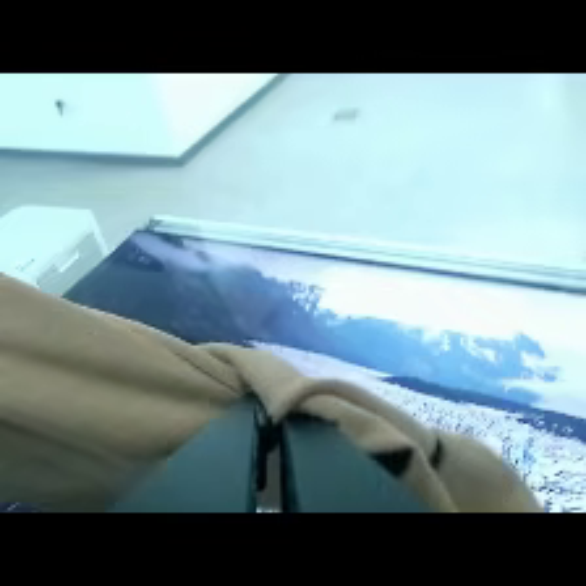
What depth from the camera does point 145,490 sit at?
0.102 meters

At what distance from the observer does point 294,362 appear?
0.974 m

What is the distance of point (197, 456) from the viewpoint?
0.118 metres

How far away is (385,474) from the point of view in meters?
0.111

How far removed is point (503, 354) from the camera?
0.895m

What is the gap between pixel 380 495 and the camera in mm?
103

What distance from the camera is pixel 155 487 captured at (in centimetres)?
10.3

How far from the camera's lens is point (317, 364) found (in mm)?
958

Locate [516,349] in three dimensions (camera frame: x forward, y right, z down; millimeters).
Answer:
(898, 390, 36)

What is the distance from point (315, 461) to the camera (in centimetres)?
11.9
